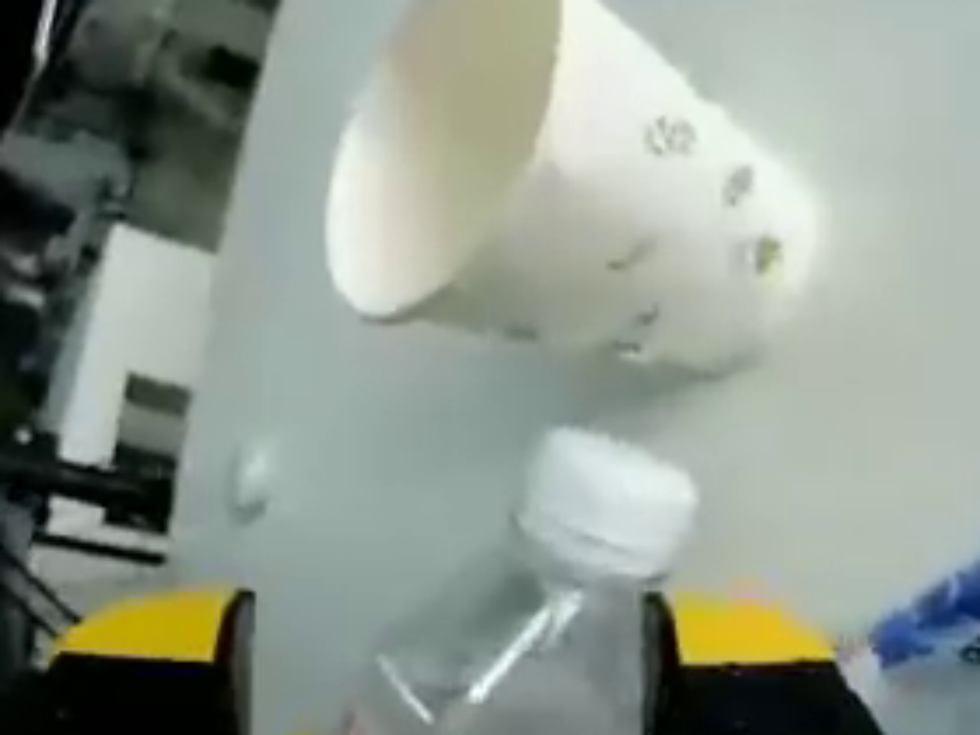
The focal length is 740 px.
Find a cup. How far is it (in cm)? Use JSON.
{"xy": [540, 187], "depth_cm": 9.6}
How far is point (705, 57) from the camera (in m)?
0.184
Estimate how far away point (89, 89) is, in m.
4.256
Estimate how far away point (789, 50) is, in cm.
15.9
